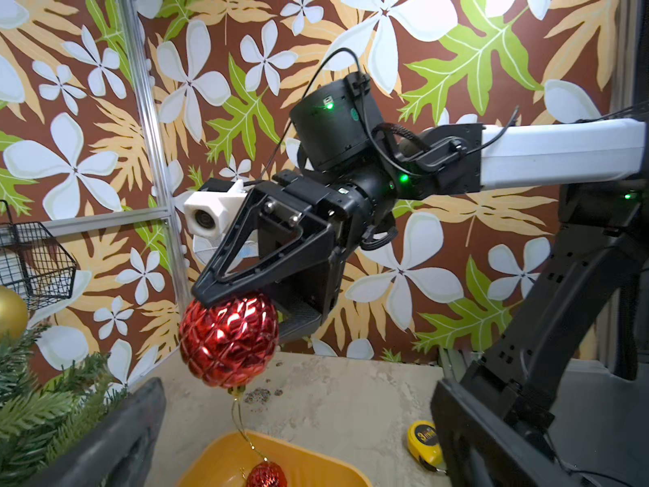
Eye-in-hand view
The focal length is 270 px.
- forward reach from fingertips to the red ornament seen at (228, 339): 37 millimetres.
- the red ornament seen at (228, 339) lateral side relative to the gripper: Left.
